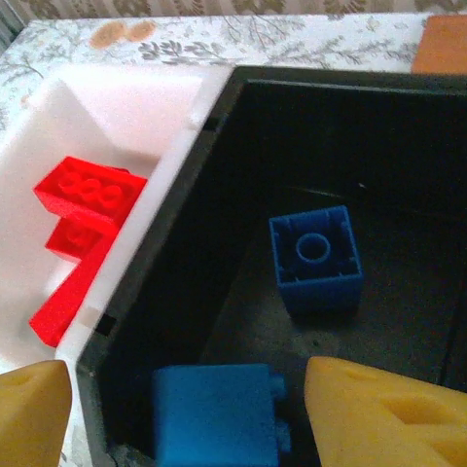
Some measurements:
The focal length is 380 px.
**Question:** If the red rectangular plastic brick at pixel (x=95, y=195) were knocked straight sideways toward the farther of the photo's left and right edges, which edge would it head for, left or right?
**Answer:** Right.

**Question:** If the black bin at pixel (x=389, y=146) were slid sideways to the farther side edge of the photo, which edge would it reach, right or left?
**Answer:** Left.

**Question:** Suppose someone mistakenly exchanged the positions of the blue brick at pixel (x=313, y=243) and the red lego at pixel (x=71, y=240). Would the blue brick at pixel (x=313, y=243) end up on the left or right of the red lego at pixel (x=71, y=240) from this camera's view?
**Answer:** Left.

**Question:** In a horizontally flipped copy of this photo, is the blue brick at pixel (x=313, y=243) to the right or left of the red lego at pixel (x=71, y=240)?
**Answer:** Left.

